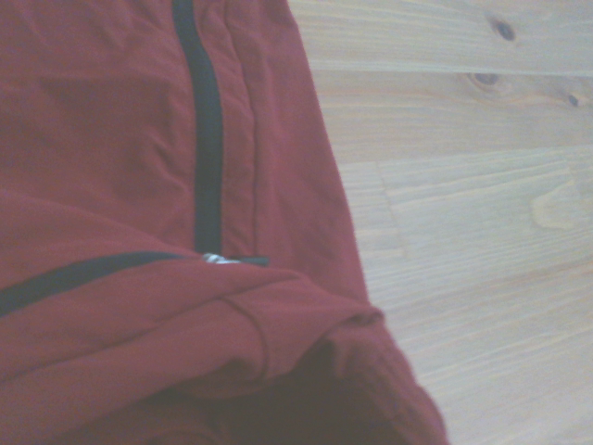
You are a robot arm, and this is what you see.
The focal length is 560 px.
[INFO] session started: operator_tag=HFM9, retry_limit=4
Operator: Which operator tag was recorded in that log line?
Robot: HFM9
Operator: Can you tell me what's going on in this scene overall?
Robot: A piece of red clothing with black zip strips is spread over light wooden boards, filling the left and lower parts of the view. Its fabric is folded and wrinkled near the bottom, and the bare wood on the right shows grain and a few dark knots. The picture looks a bit hazy and soft.
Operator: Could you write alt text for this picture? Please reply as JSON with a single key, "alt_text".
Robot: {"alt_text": "A dark red garment with black zippers lying on a pale wooden surface"}
Operator: Who is nearer to the camera, the shorts at (x=140, y=233) or the spot at pixel (x=248, y=150)?
Robot: The shorts at (x=140, y=233).
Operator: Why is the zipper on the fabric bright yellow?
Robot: It isn't yellow; it's black.
